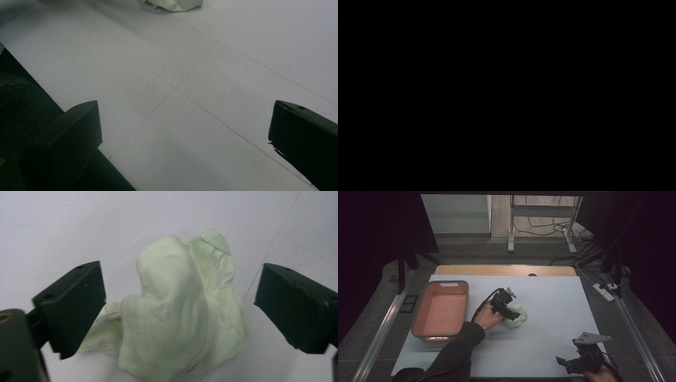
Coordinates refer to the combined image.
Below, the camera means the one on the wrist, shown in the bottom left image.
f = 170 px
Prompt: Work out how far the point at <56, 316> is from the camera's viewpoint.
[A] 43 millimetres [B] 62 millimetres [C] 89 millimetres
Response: [B] 62 millimetres

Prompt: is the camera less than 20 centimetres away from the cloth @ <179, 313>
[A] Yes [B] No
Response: [A] Yes

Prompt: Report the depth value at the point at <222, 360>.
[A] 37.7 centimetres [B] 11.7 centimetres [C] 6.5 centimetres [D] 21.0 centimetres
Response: [B] 11.7 centimetres

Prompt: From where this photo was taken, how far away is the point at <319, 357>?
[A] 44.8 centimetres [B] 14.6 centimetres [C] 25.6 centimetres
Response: [B] 14.6 centimetres

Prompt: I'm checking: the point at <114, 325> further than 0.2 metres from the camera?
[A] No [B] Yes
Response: [A] No

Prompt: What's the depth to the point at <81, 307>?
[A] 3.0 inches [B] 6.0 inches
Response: [A] 3.0 inches

